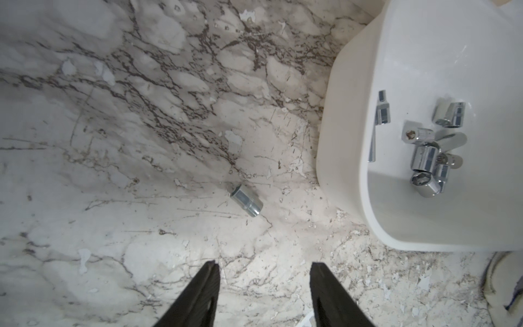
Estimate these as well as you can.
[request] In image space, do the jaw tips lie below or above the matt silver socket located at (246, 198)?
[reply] Below
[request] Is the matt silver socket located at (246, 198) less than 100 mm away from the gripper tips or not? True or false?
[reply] True
